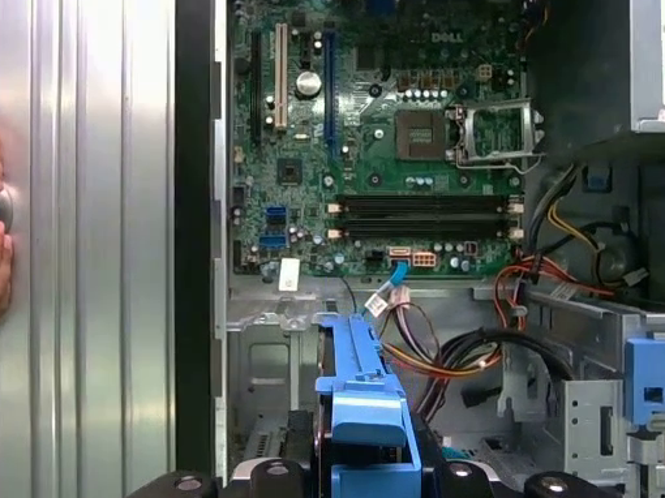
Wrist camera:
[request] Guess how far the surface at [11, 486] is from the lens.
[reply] 45 cm.
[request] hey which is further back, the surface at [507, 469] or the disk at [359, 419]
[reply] The surface at [507, 469].
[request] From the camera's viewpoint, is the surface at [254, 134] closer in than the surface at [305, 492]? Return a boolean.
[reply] False
